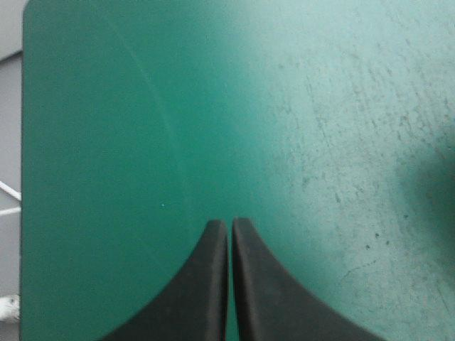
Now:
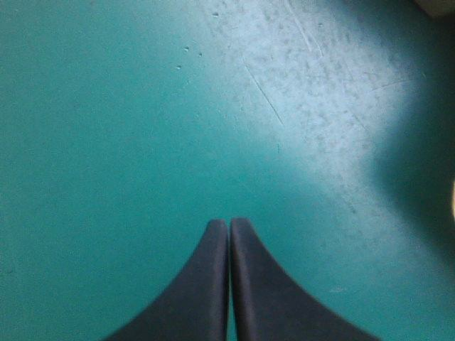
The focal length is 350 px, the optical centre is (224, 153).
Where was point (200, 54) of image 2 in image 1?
[397, 239]
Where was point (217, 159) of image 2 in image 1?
[400, 330]
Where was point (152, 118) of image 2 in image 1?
[347, 278]
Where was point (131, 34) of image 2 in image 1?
[341, 208]
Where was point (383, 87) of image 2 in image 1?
out of view
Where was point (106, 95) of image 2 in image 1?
[311, 248]
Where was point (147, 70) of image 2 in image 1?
[349, 239]
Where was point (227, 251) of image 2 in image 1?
on the gripper
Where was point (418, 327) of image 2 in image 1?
out of view
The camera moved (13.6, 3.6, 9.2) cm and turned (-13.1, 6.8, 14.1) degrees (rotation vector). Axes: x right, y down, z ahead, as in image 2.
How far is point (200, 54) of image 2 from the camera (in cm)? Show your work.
In image 1: (397, 239)
Lens distortion: small
With the camera's turn undone = (397, 239) rotated by (13.1, -6.8, -14.1) degrees = (351, 119)
Disparity in x = 351 - 200 = 151 px
Pixels from centre = 351 - 224 = 127 px
Depth = (focal length * move right - pixels from centre * move ahead) / disparity = (350 * 13.6 - 127 * 9.2) / 151 = (4760 - 1168.4) / 151 = 3591.6 / 151 = 23.8 cm
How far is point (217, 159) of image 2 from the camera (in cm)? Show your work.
In image 1: (400, 330)
Lens distortion: small
With the camera's turn undone = (400, 330) rotated by (13.1, -6.8, -14.1) degrees = (365, 196)
Disparity in x = 365 - 217 = 148 px
Pixels from centre = 365 - 224 = 141 px
Depth = (focal length * move right - pixels from centre * move ahead) / disparity = (350 * 13.6 - 141 * 9.2) / 148 = (4760 - 1297.2) / 148 = 3462.8 / 148 = 23.4 cm
